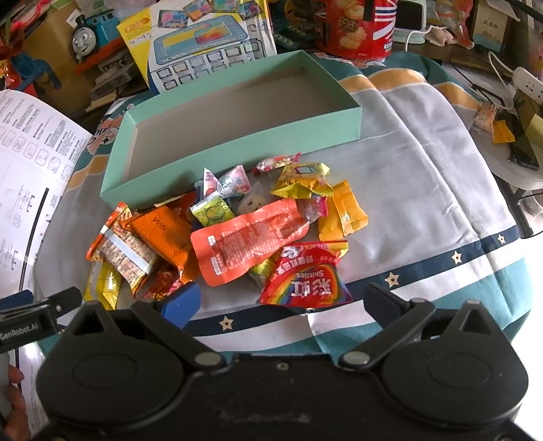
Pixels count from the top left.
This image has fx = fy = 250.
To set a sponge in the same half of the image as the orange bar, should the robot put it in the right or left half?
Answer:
Left
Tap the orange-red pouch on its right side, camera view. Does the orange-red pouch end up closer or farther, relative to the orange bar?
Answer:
Closer
